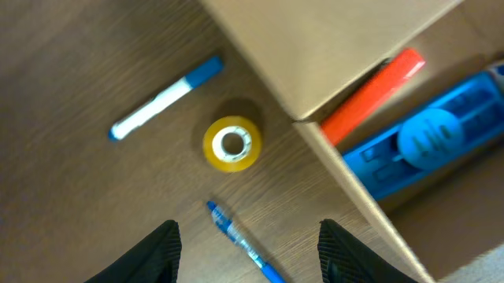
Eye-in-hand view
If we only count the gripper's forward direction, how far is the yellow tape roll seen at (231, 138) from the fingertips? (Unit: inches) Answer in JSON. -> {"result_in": 6.6}
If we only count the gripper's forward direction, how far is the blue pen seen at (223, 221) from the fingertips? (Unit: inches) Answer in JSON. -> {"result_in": 5.2}
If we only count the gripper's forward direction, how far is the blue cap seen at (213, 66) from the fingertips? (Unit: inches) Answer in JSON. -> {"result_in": 7.4}
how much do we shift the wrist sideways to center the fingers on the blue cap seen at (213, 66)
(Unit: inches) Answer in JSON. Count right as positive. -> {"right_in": -1.5}
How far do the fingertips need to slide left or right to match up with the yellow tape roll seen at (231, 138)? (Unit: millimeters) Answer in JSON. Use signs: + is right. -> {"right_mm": -21}
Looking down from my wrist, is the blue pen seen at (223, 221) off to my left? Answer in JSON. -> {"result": true}
